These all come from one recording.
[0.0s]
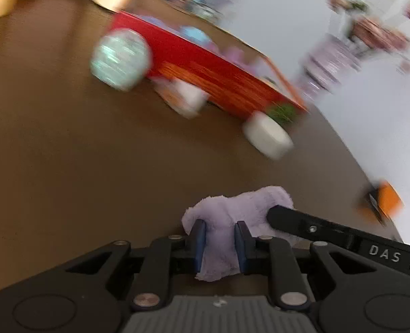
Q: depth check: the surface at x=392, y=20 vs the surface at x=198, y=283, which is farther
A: Of the pair the surface at x=392, y=20 and the surface at x=198, y=283, the one farther out is the surface at x=392, y=20.
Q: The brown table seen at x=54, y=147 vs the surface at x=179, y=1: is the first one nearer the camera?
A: Yes.
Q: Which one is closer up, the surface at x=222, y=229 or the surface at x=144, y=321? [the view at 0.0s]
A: Measured from the camera, the closer of the surface at x=222, y=229 and the surface at x=144, y=321 is the surface at x=144, y=321.
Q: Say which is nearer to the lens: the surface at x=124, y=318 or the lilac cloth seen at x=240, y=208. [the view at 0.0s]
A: Between the lilac cloth seen at x=240, y=208 and the surface at x=124, y=318, the nearer to the camera turns out to be the surface at x=124, y=318.
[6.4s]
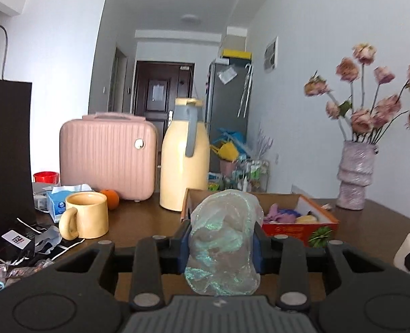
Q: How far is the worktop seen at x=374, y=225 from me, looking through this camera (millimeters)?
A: The camera's distance to the worktop seen at x=374, y=225 comes out to 624 millimeters.
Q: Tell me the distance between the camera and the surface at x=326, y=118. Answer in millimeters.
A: From the viewpoint of this photo, the surface at x=326, y=118 is 1364 millimeters away.
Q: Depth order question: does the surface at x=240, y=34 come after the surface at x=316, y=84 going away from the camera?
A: Yes.
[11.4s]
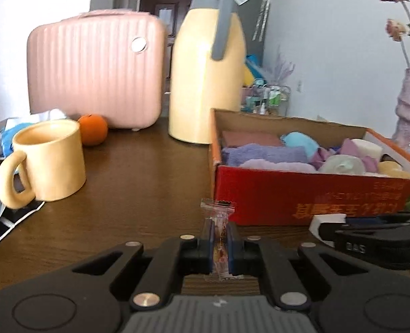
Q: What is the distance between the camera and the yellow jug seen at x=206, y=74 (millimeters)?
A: The estimated depth of the yellow jug seen at x=206, y=74 from the camera is 409 millimeters.
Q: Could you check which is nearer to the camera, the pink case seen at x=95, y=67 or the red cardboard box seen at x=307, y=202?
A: In the depth comparison of the pink case seen at x=95, y=67 and the red cardboard box seen at x=307, y=202, the closer one is the red cardboard box.
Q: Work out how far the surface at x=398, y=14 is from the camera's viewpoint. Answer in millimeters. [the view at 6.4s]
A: The camera sees the surface at x=398, y=14 at a depth of 657 millimeters.
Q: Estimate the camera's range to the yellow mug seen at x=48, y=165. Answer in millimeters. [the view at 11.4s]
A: The picture puts the yellow mug seen at x=48, y=165 at a depth of 251 millimeters.
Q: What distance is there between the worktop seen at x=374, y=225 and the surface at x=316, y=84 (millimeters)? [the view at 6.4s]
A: The worktop seen at x=374, y=225 and the surface at x=316, y=84 are 460 millimeters apart.
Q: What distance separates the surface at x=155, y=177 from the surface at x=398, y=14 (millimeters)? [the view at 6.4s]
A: In the real scene, the surface at x=155, y=177 and the surface at x=398, y=14 are separated by 1141 millimeters, point to point.
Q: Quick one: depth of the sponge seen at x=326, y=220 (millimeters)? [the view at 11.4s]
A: The picture puts the sponge seen at x=326, y=220 at a depth of 243 millimeters.
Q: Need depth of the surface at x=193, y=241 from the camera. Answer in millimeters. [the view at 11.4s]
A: From the lens, the surface at x=193, y=241 is about 100 millimeters away.
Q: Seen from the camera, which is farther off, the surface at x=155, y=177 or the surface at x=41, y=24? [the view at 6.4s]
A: Of the surface at x=155, y=177 and the surface at x=41, y=24, the one farther from the camera is the surface at x=41, y=24.
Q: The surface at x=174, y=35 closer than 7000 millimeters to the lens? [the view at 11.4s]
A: Yes.
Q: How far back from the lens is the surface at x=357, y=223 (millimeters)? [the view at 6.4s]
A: The surface at x=357, y=223 appears at a camera distance of 642 millimeters.
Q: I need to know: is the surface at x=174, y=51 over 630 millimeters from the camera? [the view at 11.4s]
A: No.
